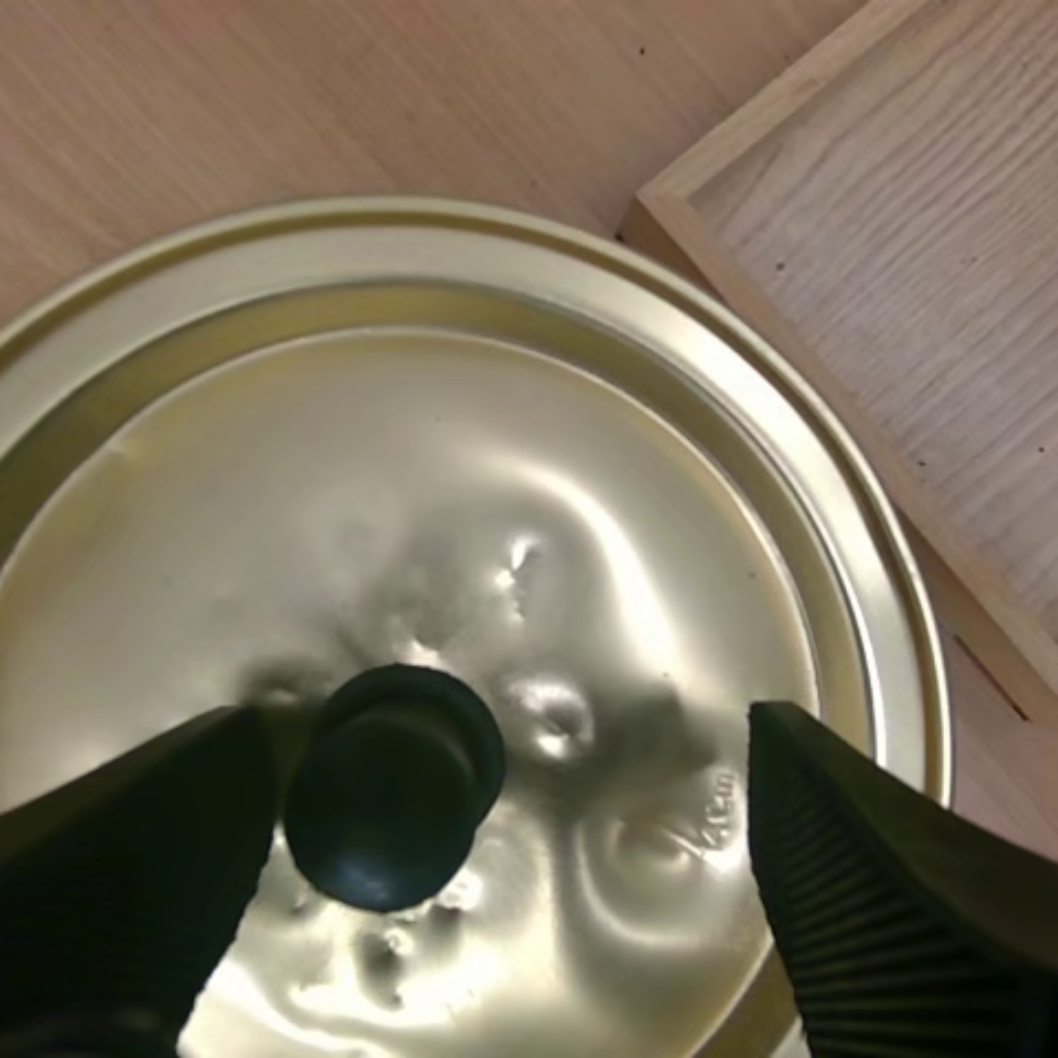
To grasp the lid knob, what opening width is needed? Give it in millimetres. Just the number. 23
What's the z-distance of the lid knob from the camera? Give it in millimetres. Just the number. 100
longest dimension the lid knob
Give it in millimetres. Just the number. 33
